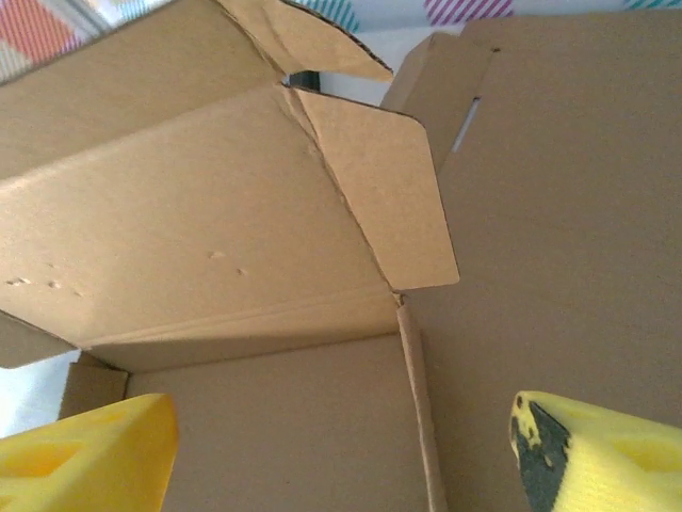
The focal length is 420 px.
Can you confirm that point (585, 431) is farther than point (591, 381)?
No

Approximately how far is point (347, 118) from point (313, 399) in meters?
0.234

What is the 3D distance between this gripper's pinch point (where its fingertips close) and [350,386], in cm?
23.3

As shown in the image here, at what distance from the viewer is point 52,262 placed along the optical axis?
0.806ft

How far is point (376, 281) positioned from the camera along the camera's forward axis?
10.18 inches

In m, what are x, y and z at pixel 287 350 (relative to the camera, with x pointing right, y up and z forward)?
(-0.042, -0.079, 0.356)

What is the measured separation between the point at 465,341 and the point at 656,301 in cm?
11.7

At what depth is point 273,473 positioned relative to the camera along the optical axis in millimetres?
319

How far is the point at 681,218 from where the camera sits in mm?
265

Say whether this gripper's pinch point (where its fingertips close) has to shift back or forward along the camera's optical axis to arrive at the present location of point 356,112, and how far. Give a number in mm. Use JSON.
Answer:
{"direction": "forward", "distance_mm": 66}

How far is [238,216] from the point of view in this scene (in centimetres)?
21.3

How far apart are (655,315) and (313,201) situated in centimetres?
21.9

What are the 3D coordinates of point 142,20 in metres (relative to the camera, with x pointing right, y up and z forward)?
(-0.056, 0.068, 0.120)

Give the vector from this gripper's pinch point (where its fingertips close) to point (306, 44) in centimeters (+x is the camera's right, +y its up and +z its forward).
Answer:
(-1.1, 10.1, 3.7)

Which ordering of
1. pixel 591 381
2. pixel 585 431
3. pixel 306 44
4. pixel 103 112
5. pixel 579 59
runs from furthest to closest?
pixel 579 59 > pixel 591 381 > pixel 103 112 > pixel 306 44 > pixel 585 431

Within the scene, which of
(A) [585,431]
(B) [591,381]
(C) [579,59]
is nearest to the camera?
(A) [585,431]

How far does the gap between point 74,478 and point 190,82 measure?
0.422 feet

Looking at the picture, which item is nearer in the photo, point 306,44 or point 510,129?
point 306,44

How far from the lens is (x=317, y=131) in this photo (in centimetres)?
16.9

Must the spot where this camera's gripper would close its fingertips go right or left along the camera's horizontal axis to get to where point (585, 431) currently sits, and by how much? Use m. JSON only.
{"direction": "right", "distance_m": 0.041}

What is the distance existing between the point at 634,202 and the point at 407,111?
0.618ft

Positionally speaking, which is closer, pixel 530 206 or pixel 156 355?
pixel 530 206

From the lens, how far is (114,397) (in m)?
0.385

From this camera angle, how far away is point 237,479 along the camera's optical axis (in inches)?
13.01

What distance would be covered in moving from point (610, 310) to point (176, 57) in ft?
0.907

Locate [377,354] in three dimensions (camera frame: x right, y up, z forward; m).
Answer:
(0.032, -0.074, 0.318)

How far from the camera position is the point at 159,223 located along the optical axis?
0.716 feet
